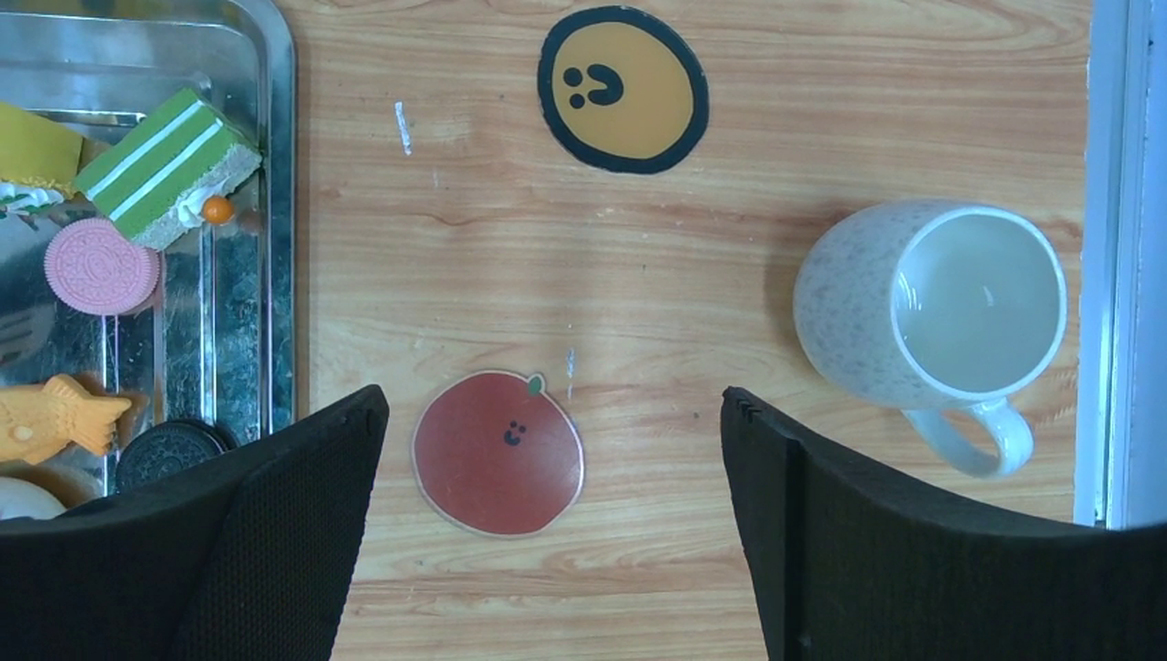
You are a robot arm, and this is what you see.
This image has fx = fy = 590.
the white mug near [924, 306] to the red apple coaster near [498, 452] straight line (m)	0.230
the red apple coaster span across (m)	0.081
